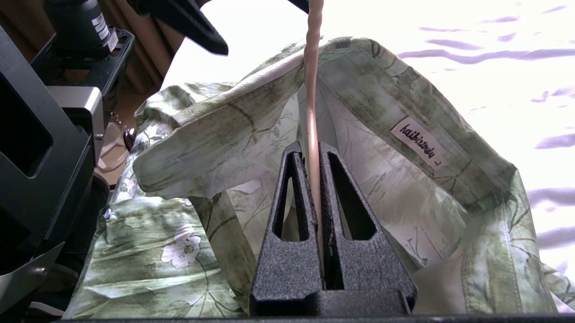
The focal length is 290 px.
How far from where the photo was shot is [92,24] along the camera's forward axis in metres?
0.544

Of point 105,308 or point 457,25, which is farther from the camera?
point 457,25

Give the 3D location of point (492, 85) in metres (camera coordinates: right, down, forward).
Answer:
(0.256, -0.096, 0.361)

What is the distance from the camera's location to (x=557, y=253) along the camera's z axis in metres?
0.230

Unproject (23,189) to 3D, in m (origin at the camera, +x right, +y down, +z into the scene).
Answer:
(-0.297, 0.030, 0.319)

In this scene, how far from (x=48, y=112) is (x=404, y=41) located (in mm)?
507

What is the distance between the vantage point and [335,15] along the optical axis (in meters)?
0.536

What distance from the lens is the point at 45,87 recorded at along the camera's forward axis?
14.04 inches

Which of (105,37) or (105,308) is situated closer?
(105,308)

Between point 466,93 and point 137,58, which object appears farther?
point 137,58

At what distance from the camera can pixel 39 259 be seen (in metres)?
0.339

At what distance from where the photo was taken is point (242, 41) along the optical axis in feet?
1.682

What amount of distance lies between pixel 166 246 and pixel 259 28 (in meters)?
0.415

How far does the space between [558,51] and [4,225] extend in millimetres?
689

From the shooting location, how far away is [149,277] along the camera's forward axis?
277 millimetres

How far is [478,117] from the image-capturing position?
337 mm

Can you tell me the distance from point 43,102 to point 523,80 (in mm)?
596

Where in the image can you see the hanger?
[312, 135]
